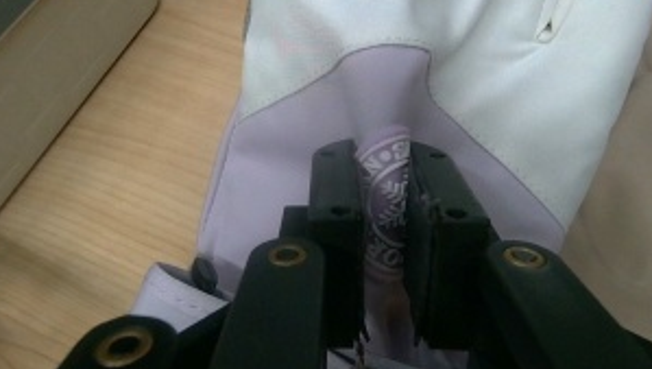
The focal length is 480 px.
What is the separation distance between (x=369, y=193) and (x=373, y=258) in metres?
0.013

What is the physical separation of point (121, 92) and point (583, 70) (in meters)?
0.273

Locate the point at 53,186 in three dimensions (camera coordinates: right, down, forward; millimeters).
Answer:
(-159, 1, 277)

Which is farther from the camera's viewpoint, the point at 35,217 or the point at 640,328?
the point at 35,217

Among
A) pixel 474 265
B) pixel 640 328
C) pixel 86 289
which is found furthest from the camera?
pixel 86 289

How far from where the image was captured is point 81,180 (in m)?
0.276

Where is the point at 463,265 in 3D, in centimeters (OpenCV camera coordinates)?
(2.2, 1.3, 7.5)

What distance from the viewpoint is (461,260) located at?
75 millimetres

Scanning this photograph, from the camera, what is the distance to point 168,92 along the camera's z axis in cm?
29.7

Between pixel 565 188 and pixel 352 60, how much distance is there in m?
0.065

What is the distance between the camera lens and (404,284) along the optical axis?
0.092 metres

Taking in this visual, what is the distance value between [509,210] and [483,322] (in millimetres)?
47

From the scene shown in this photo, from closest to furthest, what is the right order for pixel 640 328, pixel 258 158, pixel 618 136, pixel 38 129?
pixel 258 158 → pixel 640 328 → pixel 618 136 → pixel 38 129

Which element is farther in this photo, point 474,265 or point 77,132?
point 77,132

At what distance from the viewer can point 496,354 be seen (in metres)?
0.068

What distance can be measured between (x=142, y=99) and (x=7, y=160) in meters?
0.081

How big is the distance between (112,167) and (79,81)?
2.41 inches

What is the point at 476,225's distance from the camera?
7.4cm

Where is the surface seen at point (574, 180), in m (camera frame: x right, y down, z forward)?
(0.063, -0.001, 0.119)

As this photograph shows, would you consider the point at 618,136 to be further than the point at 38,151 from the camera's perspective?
No

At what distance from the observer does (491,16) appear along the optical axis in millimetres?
114

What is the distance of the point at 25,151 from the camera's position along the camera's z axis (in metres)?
0.273

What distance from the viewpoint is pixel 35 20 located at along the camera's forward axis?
0.814 feet
